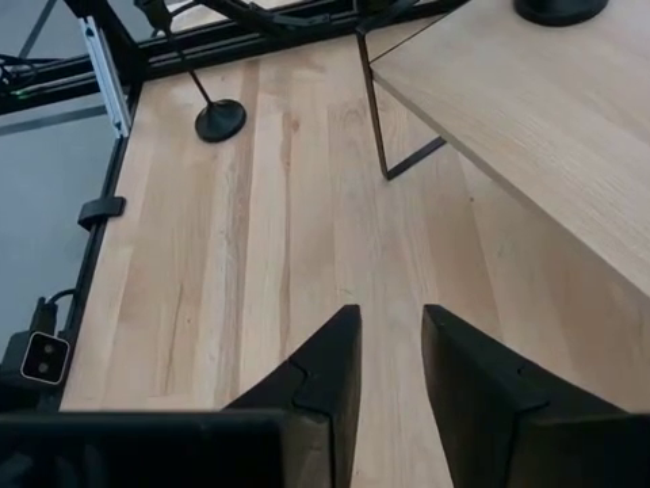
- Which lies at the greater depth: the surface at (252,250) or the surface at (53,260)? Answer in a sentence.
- The surface at (53,260) is further.
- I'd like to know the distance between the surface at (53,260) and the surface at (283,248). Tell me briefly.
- approx 159 cm
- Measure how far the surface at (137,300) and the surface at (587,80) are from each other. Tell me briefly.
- Approximately 45 cm.
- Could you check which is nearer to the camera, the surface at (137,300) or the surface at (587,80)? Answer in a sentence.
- The surface at (587,80) is nearer.
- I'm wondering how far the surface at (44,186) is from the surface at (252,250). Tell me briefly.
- roughly 188 cm
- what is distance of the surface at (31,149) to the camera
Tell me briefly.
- 210 cm, roughly.
